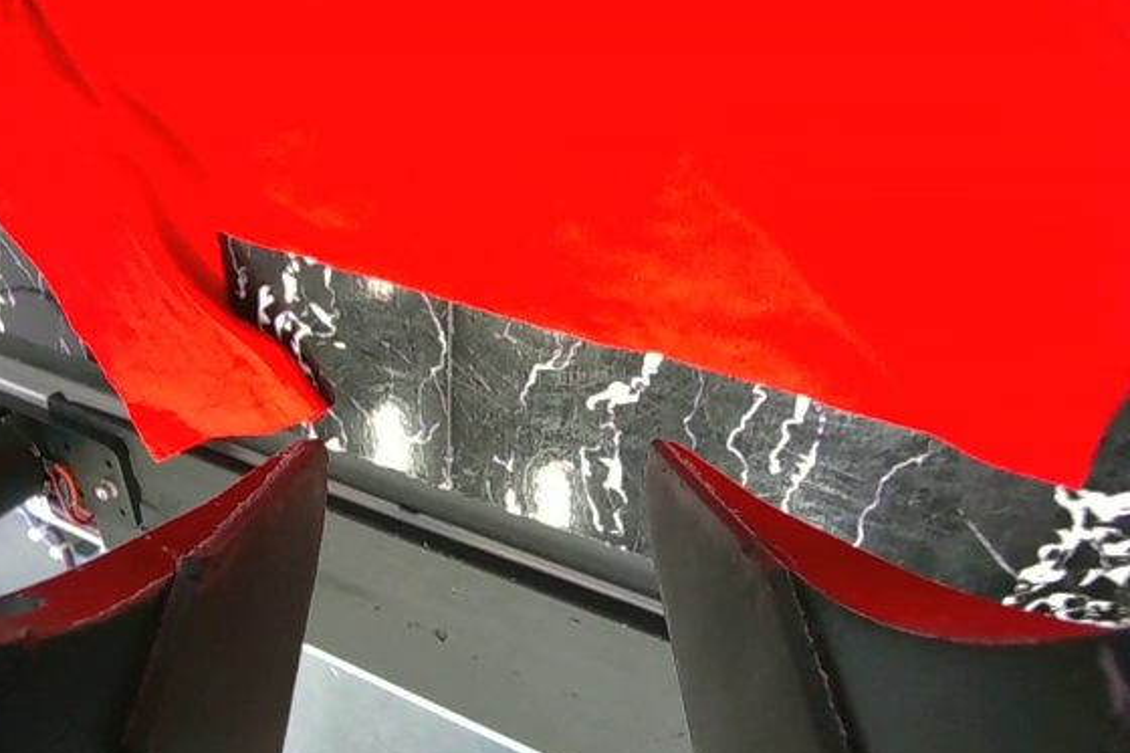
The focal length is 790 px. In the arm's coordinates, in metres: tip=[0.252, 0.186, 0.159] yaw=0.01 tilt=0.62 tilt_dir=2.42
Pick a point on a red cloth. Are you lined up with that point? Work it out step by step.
Red cloth: pixel (769, 122)
Going straight down, the gripper lands at: (691, 234)
Gap right in the image ≈ 0.020 m
Gap up in the image ≈ 0.039 m
Image right, in the arm's axes = (cos(yaw), sin(yaw)) = (cos(0.01), sin(0.01)) = (1.000, 0.010)
Image up, in the arm's axes = (-sin(yaw), cos(yaw)) = (-0.010, 1.000)
Move = gap right · image right + gap up · image up = 0.020 · (1.000, 0.010) + 0.039 · (-0.010, 1.000) = (0.020, 0.039) m
Goal = tip + move = (0.252, 0.186) + (0.020, 0.039) = (0.272, 0.225) m
Length of the move = √(0.020² + 0.039²) = 0.044 m
Lined up (within 0.02 m)? 0.044 ≥ 0.02, so no
